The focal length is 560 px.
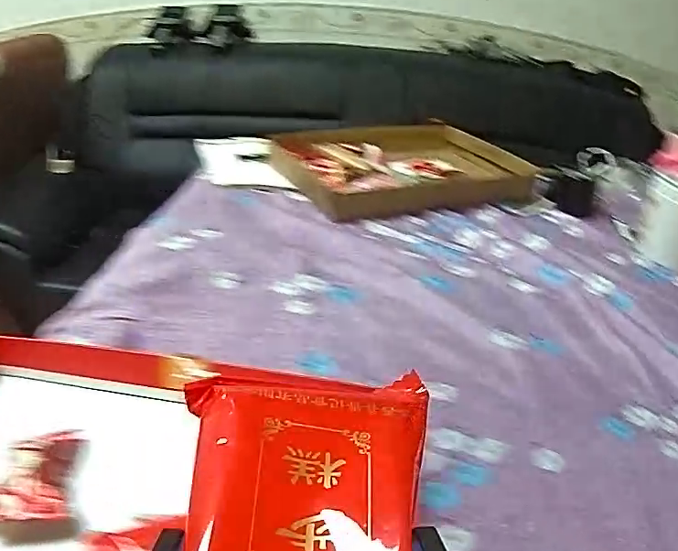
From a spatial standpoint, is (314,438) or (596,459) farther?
(596,459)

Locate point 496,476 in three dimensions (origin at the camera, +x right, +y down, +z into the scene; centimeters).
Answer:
(9.0, 10.8, 29.2)

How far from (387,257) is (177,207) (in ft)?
0.760

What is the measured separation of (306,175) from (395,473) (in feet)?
1.758

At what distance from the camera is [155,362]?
302 millimetres

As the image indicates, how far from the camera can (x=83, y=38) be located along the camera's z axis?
1.699 meters

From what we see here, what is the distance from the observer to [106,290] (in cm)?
41.2

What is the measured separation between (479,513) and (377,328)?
17.5 centimetres

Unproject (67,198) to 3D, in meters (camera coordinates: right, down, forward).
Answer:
(-0.691, -0.227, 1.342)

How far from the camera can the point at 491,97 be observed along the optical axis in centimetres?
158.9

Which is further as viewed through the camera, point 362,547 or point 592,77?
point 592,77

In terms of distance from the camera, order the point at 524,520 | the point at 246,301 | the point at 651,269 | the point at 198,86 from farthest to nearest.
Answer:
the point at 198,86 → the point at 651,269 → the point at 246,301 → the point at 524,520

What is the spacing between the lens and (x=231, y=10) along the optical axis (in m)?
1.639

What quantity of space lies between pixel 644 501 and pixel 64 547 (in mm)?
317

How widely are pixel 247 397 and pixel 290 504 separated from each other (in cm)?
2.8

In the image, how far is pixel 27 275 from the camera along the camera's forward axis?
3.829 ft

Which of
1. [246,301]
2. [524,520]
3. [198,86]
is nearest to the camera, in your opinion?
[524,520]

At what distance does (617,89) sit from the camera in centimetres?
163.2

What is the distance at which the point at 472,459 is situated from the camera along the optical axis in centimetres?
30.2

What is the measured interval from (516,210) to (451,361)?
0.358m

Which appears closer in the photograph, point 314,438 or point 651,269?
point 314,438

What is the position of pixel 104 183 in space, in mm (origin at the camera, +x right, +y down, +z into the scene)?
(-653, -284, 1503)

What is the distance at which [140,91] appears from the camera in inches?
60.81
